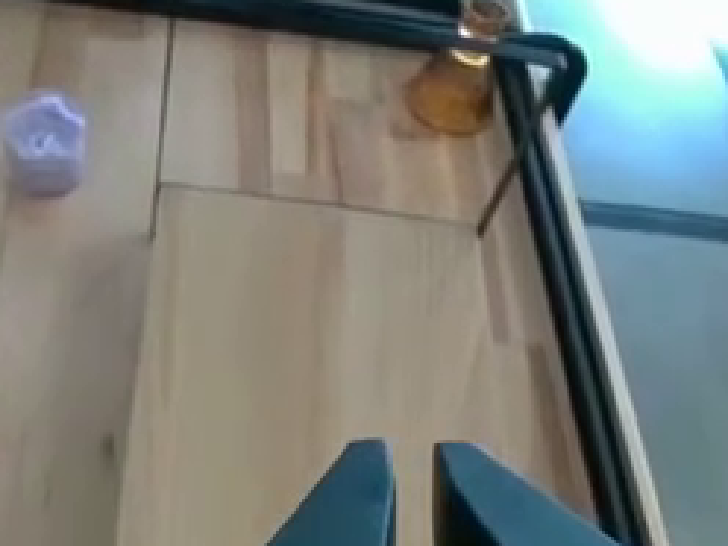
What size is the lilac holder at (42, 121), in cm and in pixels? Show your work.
Actual size ≈ 6.4 cm
Edge pixels: (42, 92), (42, 195)
Size in the image = 195 − 92 = 103 px
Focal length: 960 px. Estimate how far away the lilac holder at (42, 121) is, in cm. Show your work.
Depth = focal length × actual size ÷ size in the image = 960 × 6.4 ÷ 103 = 59.7 cm
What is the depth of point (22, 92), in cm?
64.5
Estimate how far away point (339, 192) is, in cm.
65.5
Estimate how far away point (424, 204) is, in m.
0.665
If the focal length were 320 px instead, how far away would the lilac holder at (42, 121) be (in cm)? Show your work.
Depth = focal length × actual size ÷ size in the image = 320 × 6.4 ÷ 103 = 19.9 cm
